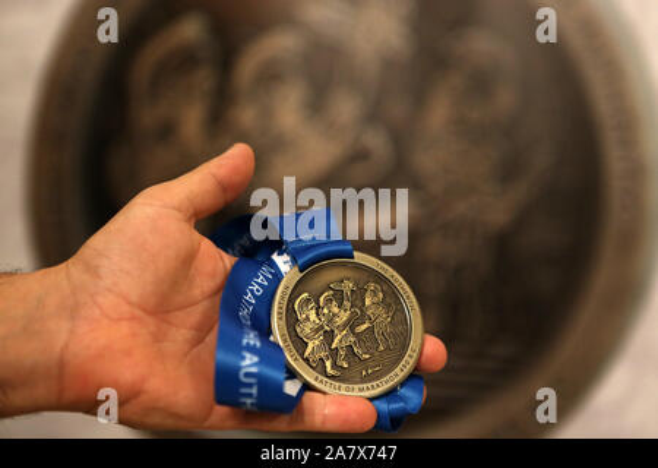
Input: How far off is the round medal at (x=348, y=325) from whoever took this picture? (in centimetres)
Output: Roughly 28.1 centimetres from the viewpoint.
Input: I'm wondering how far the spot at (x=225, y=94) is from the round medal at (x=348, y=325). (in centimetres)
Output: approx 16.0 centimetres
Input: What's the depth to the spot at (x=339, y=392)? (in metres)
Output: 0.264 metres from the camera.
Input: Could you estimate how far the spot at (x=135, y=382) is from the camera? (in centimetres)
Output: Roughly 25.8 centimetres.
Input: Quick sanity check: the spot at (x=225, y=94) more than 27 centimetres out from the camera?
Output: Yes.
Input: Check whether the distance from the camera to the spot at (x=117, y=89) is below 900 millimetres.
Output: Yes.
